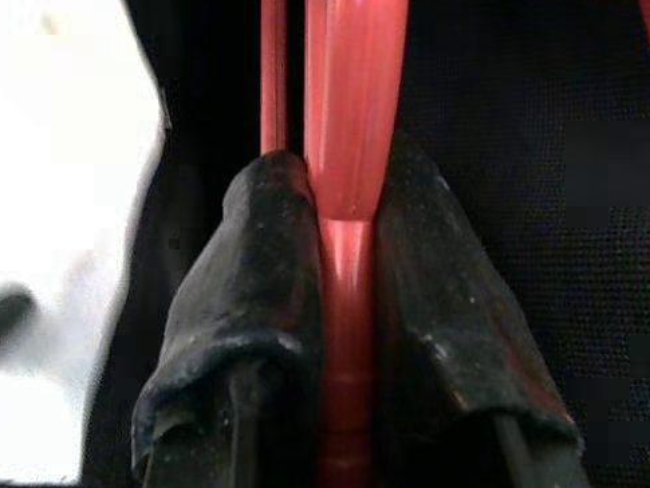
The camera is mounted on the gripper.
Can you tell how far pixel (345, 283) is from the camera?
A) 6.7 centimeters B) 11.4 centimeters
A
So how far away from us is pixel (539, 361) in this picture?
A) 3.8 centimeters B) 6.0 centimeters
B
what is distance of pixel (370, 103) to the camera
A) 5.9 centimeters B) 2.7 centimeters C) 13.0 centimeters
A
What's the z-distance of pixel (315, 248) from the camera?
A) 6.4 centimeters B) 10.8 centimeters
A
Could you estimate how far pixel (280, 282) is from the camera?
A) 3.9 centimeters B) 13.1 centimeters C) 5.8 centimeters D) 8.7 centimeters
C
